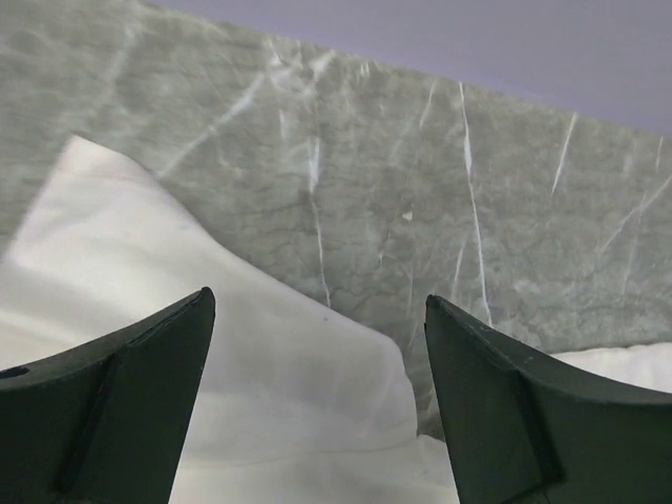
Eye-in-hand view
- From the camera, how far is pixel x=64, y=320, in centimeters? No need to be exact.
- 18 cm
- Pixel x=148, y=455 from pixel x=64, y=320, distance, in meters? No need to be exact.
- 0.12 m
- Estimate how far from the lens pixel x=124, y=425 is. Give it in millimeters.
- 87 mm
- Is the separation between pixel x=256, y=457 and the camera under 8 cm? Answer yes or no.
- No
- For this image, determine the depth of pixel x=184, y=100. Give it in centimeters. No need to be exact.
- 21 cm
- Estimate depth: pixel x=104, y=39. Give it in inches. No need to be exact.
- 8 in
